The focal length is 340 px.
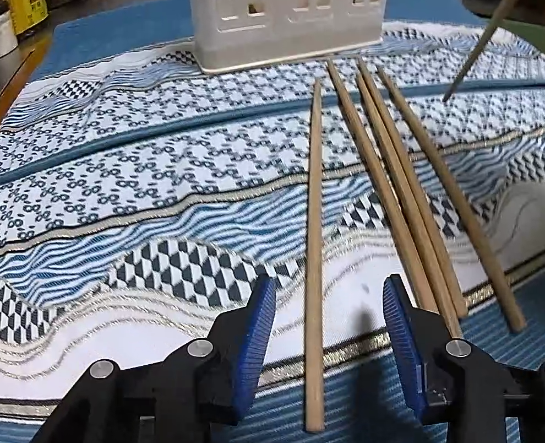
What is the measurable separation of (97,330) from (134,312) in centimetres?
2.2

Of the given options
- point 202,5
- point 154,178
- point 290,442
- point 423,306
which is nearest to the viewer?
point 290,442

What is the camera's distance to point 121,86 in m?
0.259

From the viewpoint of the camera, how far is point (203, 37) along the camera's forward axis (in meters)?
0.249

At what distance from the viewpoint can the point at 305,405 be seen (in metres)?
0.118

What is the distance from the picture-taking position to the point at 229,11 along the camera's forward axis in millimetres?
231

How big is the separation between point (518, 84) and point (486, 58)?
0.052 meters

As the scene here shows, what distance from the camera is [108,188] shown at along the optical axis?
19.0 cm

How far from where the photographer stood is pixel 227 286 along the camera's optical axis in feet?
0.500

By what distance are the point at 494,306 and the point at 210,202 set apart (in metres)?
0.156

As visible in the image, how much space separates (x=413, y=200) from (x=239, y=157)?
0.106 m

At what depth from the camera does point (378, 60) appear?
11.01 inches

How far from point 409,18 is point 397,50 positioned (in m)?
0.131

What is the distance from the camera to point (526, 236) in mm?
159

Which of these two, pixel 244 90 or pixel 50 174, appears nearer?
pixel 50 174

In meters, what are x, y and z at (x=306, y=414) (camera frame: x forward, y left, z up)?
(0.116, -0.010, -0.075)

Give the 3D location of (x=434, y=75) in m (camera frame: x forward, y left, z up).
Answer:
(0.264, -0.145, 0.133)

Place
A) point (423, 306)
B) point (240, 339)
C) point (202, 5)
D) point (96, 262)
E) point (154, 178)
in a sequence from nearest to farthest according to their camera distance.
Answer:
point (240, 339), point (423, 306), point (96, 262), point (154, 178), point (202, 5)

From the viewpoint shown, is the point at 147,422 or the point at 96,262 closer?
the point at 147,422

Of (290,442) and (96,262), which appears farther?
(96,262)

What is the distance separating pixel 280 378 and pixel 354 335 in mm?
36

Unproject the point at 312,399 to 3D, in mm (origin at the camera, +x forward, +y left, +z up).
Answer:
(119, -13, -69)

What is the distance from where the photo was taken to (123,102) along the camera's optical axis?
24.2 centimetres
